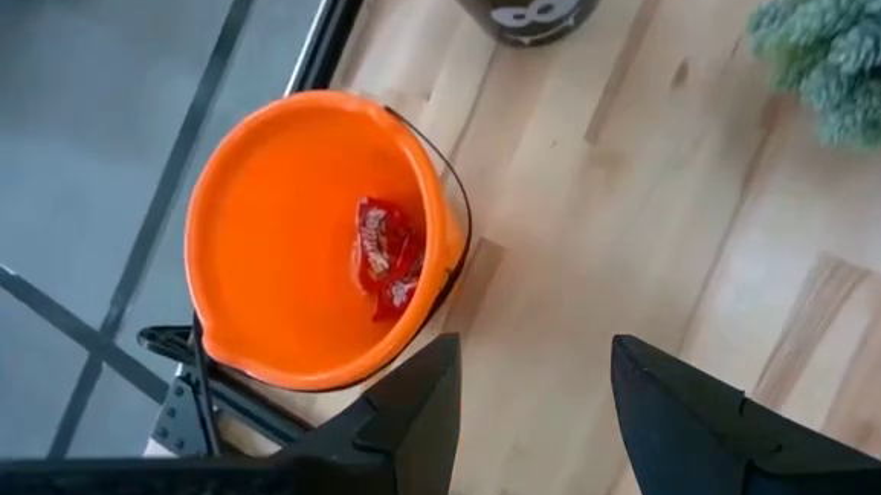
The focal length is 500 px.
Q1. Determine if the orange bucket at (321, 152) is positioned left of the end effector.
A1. yes

